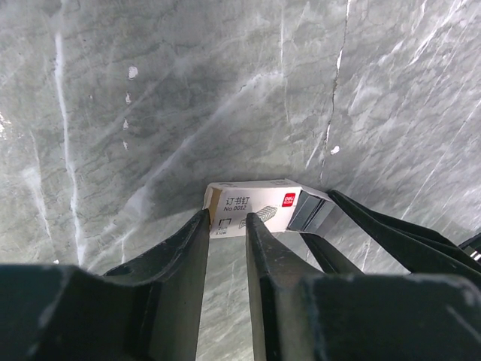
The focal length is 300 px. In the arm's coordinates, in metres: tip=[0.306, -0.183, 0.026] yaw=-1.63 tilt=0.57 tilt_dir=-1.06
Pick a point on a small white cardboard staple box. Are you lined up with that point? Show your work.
Small white cardboard staple box: pixel (269, 198)
Going straight down, the gripper lands at: (226, 215)
Gap right in the picture ≈ 0.025 m
Gap up in the picture ≈ 0.003 m
Picture right, in the arm's axes = (cos(yaw), sin(yaw)) = (cos(-1.63), sin(-1.63)) = (-0.059, -0.998)
Picture up, in the arm's axes = (-sin(yaw), cos(yaw)) = (0.998, -0.059)
Move = gap right × picture right + gap up × picture up = 0.025 × (-0.059, -0.998) + 0.003 × (0.998, -0.059) = (0.002, -0.025) m
Target = tip + move = (0.306, -0.183) + (0.002, -0.025) = (0.308, -0.208) m
Length of the move = √(0.002² + (-0.025)²) = 0.025 m
Lined up (within 0.02 m)? 0.025 ≥ 0.02, so no
